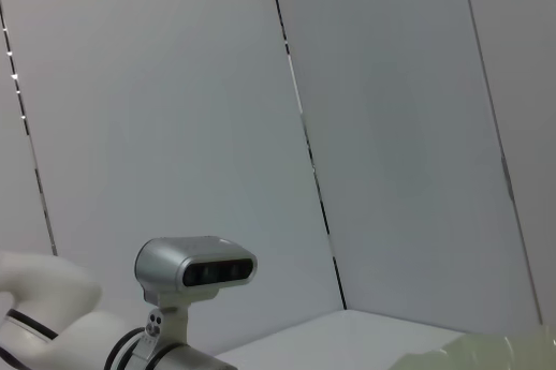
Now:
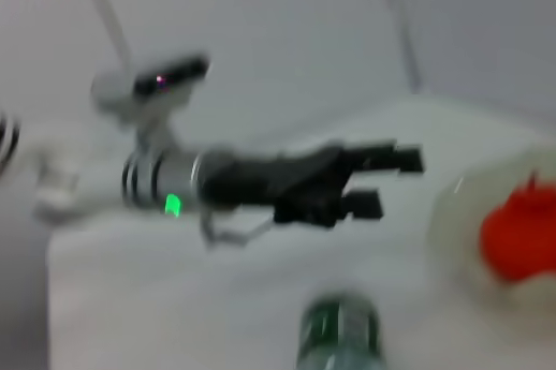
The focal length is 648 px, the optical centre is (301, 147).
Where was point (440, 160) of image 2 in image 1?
[372, 367]
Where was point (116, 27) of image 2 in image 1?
[47, 229]
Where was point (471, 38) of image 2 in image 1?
[395, 252]
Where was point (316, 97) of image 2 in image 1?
[242, 313]
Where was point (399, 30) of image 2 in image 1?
[325, 251]
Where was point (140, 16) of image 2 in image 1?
[73, 220]
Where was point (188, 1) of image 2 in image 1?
[124, 209]
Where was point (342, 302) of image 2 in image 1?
out of view
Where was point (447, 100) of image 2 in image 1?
[373, 319]
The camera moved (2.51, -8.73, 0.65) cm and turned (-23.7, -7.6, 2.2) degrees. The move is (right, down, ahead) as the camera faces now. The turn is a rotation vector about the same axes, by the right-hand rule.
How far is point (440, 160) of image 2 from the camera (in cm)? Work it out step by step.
In image 1: (372, 367)
Lens distortion: small
With the camera's turn undone = (372, 367) rotated by (23.7, 7.6, -2.2) degrees = (459, 88)
Parallax in y = 88 - 160 = -72 px
Pixels from centre = 88 - 147 = -59 px
Depth = (focal length * move down - pixels from centre * move ahead) / parallax = (648 * (-8.73) - (-59) * 0.65) / (-72) = (-5657.04 - (-38.35)) / (-72) = -5618.69 / (-72) = 78.0 cm
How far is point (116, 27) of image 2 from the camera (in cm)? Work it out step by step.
In image 1: (47, 229)
Lens distortion: small
With the camera's turn undone = (47, 229) rotated by (23.7, 7.6, -2.2) degrees = (135, -35)
Parallax in y = -35 - 27 = -62 px
Pixels from centre = -35 - 147 = -182 px
Depth = (focal length * move down - pixels from centre * move ahead) / parallax = (648 * (-8.73) - (-182) * 0.65) / (-62) = (-5657.04 - (-118.3)) / (-62) = -5538.74 / (-62) = 89.3 cm
